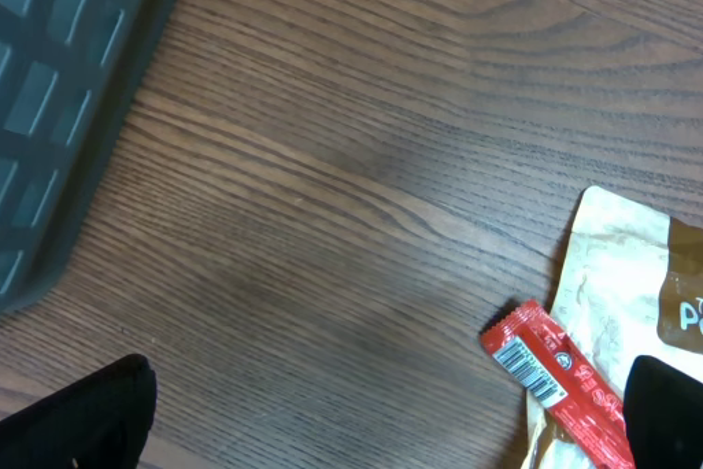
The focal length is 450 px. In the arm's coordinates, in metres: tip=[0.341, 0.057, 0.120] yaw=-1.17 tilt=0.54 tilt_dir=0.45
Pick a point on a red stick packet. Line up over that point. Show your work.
Red stick packet: pixel (526, 343)
Going straight down, the gripper lands at: (389, 312)
Gap right in the image ~ 0.064 m
Gap up in the image ~ -0.012 m
Image right, in the arm's axes = (cos(yaw), sin(yaw)) = (cos(-1.17), sin(-1.17)) = (0.390, -0.921)
Image up, in the arm's axes = (-sin(yaw), cos(yaw)) = (0.921, 0.390)
Move = gap right * image right + gap up * image up = 0.064 * (0.390, -0.921) + (-0.012) * (0.921, 0.390) = (0.014, -0.064) m
New position = tip + move = (0.341, 0.057) + (0.014, -0.064) = (0.355, -0.007) m
Distance to move = sqrt(0.014**2 + (-0.064)**2) = 0.066 m
Lined up to begin with (within 0.02 m)? 0.066 >= 0.02, so no
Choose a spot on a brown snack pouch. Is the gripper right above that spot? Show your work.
Brown snack pouch: pixel (698, 298)
Going straight down, the gripper lands at: (389, 312)
Gap right in the image ~ 0.140 m
Gap up in the image ~ 0.010 m
Image right, in the arm's axes = (cos(yaw), sin(yaw)) = (cos(-1.17), sin(-1.17)) = (0.390, -0.921)
Image up, in the arm's axes = (-sin(yaw), cos(yaw)) = (0.921, 0.390)
Move = gap right * image right + gap up * image up = 0.140 * (0.390, -0.921) + 0.010 * (0.921, 0.390) = (0.064, -0.125) m
New position = tip + move = (0.341, 0.057) + (0.064, -0.125) = (0.405, -0.068) m
Distance to move = sqrt(0.064**2 + (-0.125)**2) = 0.140 m
Lined up (within 0.02 m)? 0.140 >= 0.02, so no
